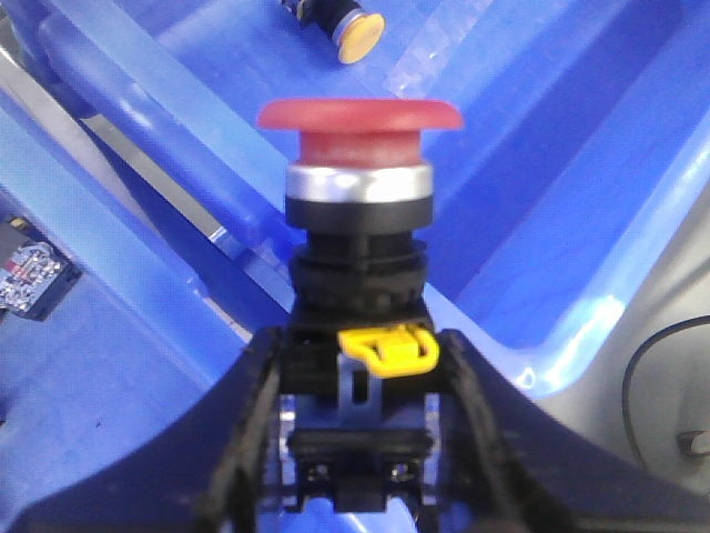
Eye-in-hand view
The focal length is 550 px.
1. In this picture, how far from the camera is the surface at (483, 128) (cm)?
39.9 centimetres.
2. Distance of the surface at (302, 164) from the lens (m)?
Depth: 0.109 metres.
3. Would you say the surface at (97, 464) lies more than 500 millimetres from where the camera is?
No
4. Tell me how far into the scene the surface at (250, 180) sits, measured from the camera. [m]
I'd say 0.190 metres.
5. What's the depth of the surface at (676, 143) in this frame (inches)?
About 9.2 inches from the camera.
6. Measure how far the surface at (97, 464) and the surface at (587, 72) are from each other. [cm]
Estimated: 42.6 centimetres.
